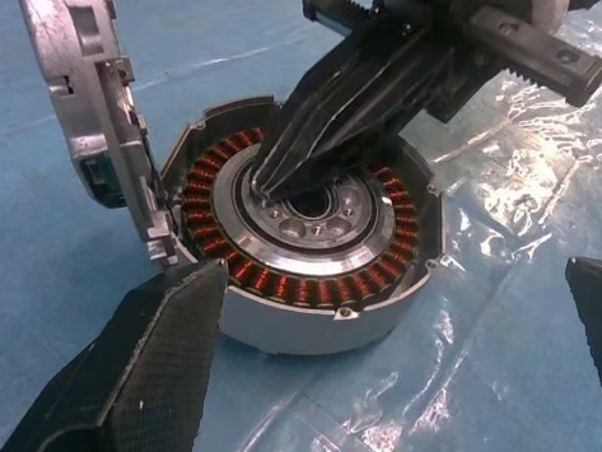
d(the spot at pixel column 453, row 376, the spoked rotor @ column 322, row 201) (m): 0.07
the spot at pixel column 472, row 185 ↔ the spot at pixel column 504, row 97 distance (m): 0.09
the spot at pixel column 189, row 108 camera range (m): 0.23
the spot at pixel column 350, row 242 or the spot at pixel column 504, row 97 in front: spot at pixel column 350, row 242
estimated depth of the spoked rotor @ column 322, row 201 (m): 0.16
